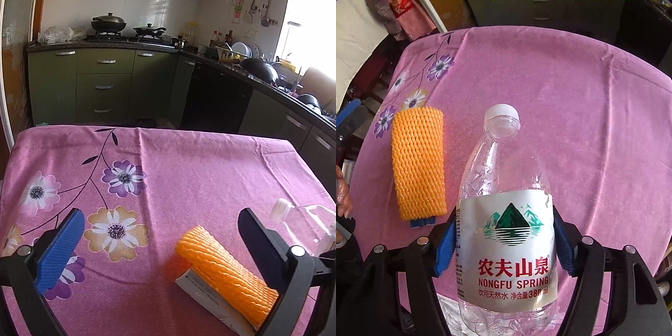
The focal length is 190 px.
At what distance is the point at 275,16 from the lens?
1.04 meters

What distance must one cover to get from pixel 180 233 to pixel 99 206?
0.334 ft

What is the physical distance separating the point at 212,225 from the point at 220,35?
1.96 meters

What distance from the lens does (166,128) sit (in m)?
1.75

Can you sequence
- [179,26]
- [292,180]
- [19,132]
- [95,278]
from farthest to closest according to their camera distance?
[179,26]
[19,132]
[292,180]
[95,278]

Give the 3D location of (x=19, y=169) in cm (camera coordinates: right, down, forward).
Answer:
(-22.3, 0.6, 23.0)

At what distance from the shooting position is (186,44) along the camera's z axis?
1721mm

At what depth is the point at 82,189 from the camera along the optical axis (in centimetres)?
23.6

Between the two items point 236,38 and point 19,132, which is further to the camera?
point 236,38

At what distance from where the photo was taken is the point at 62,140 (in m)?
0.28

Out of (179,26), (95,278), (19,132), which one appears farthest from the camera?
(179,26)

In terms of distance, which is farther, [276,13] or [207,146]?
[276,13]

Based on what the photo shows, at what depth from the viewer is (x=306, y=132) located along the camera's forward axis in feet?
2.29

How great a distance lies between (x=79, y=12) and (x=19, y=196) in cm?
190.9

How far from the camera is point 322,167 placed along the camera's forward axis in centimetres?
64.7

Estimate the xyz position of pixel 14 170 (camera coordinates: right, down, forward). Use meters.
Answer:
(-0.232, 0.007, 0.226)

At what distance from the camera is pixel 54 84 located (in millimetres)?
1203

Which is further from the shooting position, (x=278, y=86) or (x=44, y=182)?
(x=278, y=86)

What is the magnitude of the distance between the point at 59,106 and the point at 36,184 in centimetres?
140.9

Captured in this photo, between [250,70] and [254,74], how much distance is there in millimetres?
41

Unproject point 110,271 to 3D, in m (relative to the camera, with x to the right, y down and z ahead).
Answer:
(-0.056, 0.103, 0.165)

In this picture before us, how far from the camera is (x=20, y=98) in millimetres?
981

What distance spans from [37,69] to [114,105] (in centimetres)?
73.0
